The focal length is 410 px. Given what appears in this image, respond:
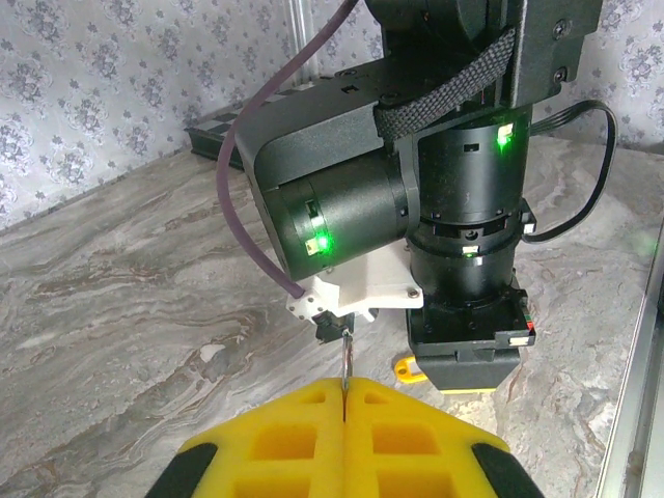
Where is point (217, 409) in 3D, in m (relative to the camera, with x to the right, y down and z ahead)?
(-0.092, 0.123, 0.311)

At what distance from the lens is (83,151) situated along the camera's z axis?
0.636 metres

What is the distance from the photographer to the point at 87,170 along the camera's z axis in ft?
2.131

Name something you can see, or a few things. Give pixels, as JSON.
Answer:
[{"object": "key", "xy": [344, 363]}]

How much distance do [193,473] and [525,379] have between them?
30.6 centimetres

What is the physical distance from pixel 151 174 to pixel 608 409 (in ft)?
2.176

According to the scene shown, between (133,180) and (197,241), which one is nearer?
(197,241)

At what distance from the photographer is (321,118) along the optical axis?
0.469 feet

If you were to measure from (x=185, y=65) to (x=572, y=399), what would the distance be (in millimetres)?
764

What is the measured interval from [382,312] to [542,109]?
21.37 inches

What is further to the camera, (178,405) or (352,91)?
(178,405)

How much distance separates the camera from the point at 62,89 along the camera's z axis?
1.934 feet

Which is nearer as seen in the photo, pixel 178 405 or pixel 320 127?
pixel 320 127

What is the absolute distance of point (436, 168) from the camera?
6.87 inches

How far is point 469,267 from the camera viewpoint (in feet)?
0.664

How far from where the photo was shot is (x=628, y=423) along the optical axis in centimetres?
27.4

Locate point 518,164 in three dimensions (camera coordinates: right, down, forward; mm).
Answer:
(78, -37, 174)

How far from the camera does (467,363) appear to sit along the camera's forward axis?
236 mm
